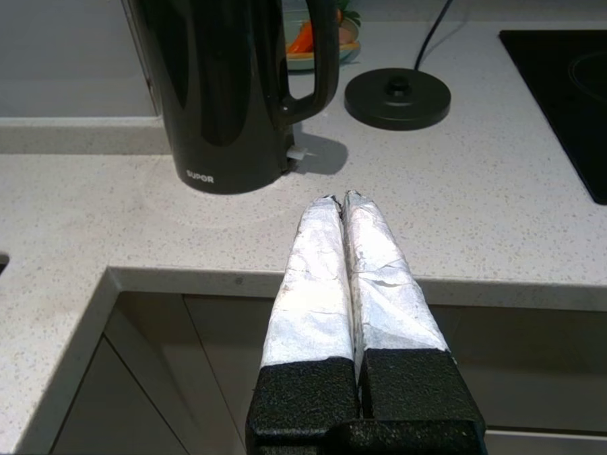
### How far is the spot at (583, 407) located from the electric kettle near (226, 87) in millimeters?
610 mm

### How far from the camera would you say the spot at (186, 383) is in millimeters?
620 mm

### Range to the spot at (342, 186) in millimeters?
485 mm

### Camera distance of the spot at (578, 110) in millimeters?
563 mm

